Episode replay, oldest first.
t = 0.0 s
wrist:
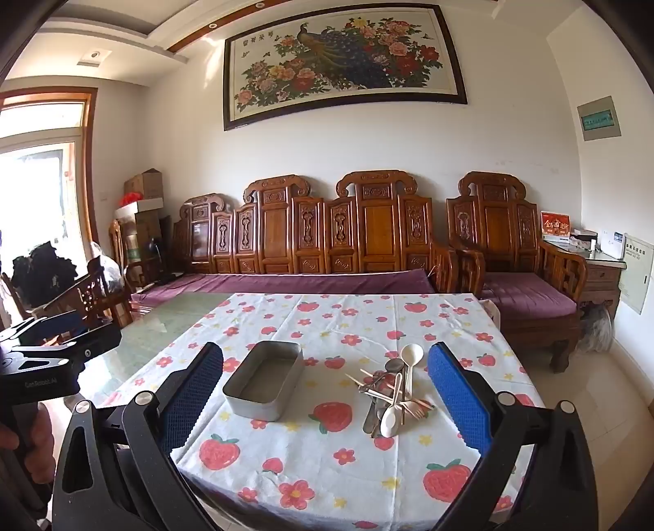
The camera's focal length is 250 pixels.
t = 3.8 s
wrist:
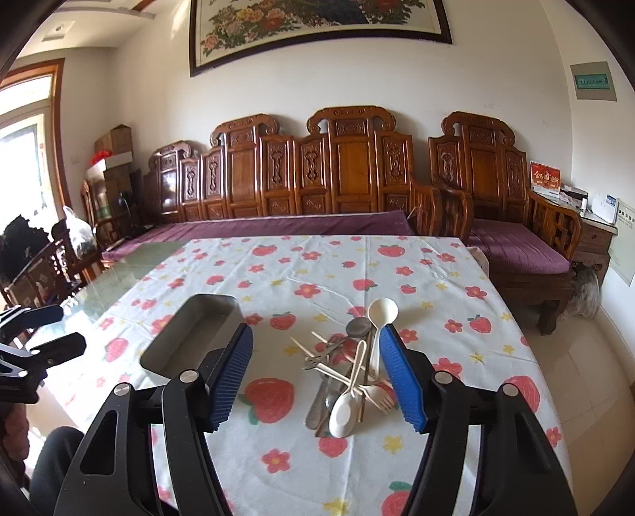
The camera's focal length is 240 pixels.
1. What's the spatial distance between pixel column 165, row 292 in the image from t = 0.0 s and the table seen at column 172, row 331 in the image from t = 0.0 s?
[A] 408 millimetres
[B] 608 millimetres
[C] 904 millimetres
[C] 904 millimetres
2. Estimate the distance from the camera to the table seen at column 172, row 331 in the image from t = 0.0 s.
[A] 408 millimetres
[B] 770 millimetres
[B] 770 millimetres
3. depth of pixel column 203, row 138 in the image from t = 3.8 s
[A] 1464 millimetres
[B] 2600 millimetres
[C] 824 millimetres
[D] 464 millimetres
[A] 1464 millimetres
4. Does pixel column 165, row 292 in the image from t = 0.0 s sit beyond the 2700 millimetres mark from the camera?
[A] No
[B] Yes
[A] No
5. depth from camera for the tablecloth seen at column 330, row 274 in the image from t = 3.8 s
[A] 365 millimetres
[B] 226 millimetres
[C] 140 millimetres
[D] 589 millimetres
[D] 589 millimetres
